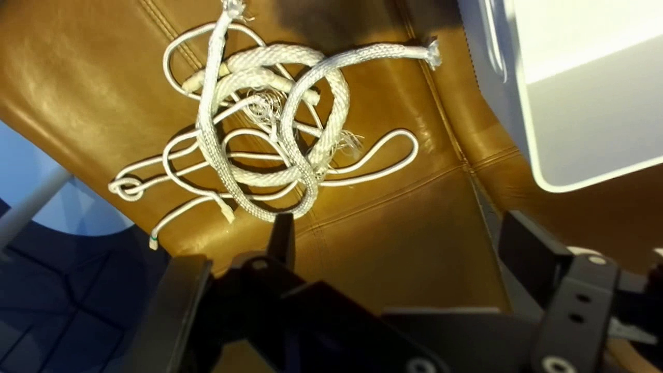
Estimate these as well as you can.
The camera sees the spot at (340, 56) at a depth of 39.4 centimeters.
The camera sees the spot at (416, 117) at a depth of 43.8 centimeters.
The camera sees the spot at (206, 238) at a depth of 53.9 centimeters.
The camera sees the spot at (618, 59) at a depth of 38.1 centimeters.
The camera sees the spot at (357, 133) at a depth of 45.3 centimeters.
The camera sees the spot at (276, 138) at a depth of 46.1 centimeters.
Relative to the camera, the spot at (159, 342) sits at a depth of 8.2 centimeters.
